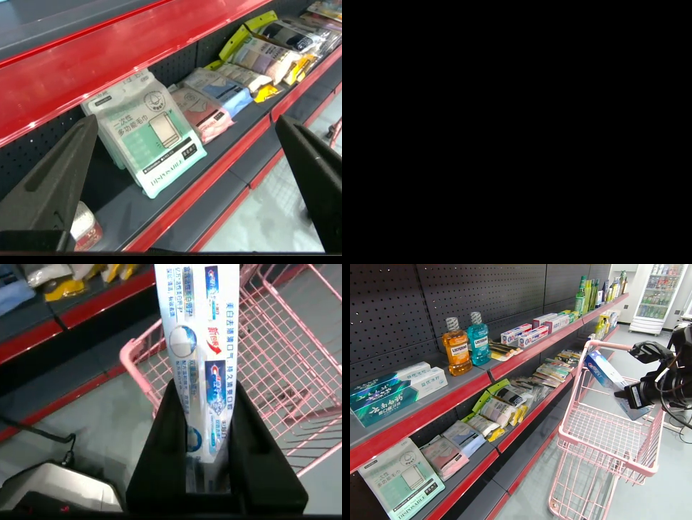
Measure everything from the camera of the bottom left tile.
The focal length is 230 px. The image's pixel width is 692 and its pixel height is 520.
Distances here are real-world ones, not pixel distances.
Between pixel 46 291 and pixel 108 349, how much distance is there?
0.40 meters

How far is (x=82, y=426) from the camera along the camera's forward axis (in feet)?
3.47

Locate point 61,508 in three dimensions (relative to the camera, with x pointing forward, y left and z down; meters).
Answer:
(0.777, 0.360, 0.384)

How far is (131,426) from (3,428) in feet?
1.65

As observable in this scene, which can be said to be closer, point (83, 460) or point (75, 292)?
point (75, 292)

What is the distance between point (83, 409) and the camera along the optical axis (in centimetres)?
106.5

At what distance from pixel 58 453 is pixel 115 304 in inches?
28.93

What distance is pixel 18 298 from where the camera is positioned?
0.58 metres

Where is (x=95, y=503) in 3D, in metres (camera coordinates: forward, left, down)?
(0.782, 0.253, 0.371)

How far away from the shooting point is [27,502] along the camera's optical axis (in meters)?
0.78

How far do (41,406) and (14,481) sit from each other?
300mm

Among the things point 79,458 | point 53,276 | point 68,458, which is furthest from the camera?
point 79,458

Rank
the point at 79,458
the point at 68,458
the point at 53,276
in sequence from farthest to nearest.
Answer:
the point at 79,458 > the point at 68,458 > the point at 53,276

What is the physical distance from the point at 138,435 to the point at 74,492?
0.35m

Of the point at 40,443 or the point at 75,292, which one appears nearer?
the point at 75,292

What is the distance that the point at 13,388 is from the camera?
0.95 m

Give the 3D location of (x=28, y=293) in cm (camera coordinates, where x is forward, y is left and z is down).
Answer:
(58.6, 35.2, -24.3)

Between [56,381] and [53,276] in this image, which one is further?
[56,381]

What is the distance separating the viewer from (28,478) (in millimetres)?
790

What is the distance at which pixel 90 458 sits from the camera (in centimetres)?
104.9

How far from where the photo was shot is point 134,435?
1061 millimetres

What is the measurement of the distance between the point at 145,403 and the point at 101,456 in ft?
0.99

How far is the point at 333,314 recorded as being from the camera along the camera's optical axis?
3.952 feet
